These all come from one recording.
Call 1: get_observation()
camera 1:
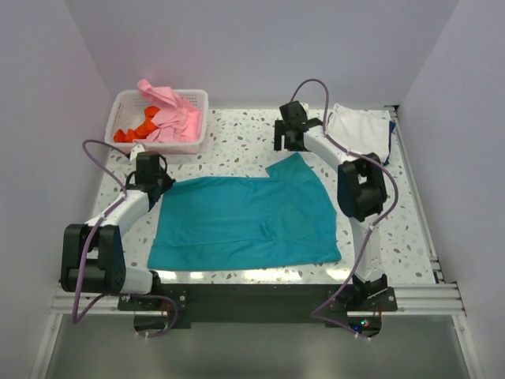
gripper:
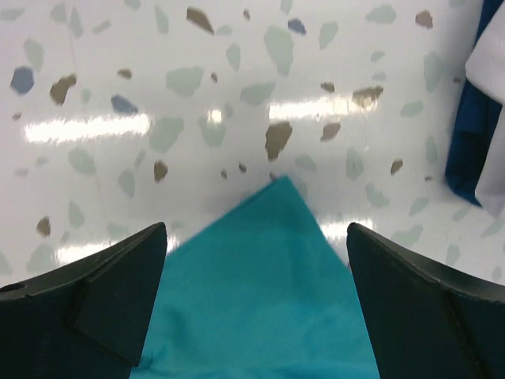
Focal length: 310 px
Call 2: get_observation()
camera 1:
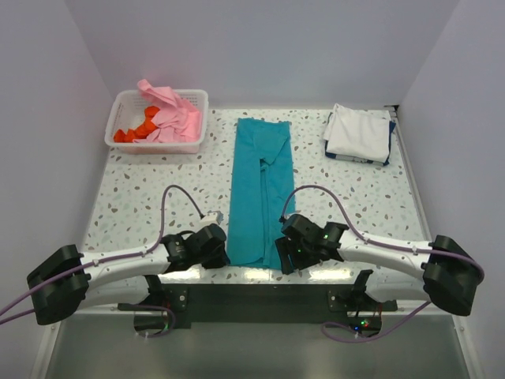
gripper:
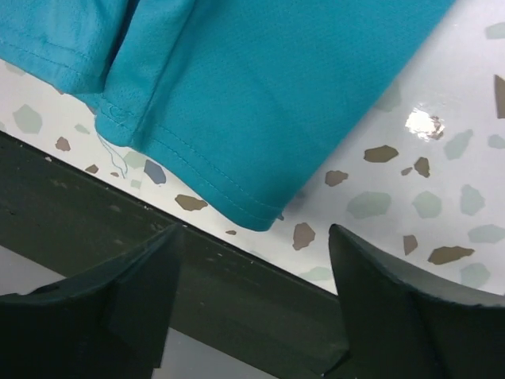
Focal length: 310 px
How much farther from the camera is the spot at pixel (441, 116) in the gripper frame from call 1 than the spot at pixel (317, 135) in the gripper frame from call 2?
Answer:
2 inches
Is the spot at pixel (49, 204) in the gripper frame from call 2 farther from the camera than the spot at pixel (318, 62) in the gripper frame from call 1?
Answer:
yes
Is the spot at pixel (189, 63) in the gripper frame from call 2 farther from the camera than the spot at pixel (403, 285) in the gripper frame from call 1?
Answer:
yes
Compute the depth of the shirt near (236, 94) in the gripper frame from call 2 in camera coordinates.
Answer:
about 5 inches
